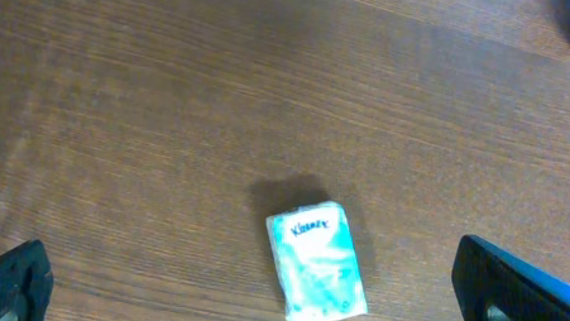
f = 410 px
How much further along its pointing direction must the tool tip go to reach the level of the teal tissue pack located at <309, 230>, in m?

Approx. 0.146 m.

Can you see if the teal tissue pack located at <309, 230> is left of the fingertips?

Nope.

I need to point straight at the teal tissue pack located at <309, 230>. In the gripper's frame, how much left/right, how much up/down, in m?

Right: 0.036 m and down: 0.121 m.

